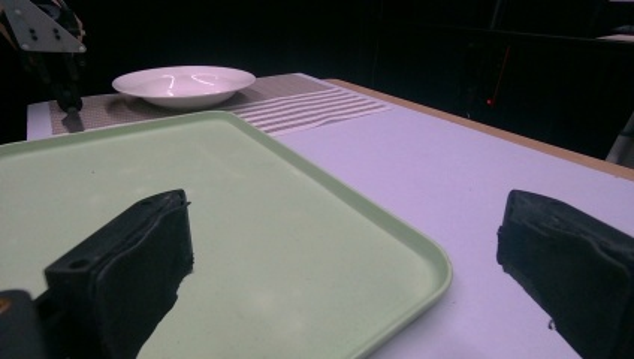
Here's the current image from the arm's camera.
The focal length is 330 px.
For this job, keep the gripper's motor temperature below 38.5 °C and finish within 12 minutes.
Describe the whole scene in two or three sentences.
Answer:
A large, empty light green tray lies on a pale table between two dark gripper fingers. Behind it, a white dish sits on a mat with a striped section, and part of some other equipment shows at the upper left. The background is mostly dark, with a small red light on the right.
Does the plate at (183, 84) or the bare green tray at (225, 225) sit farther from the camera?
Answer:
The plate
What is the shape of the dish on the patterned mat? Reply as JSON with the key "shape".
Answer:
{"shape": "round"}
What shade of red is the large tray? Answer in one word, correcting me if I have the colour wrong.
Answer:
Green
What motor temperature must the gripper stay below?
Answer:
Below 38.5 °C
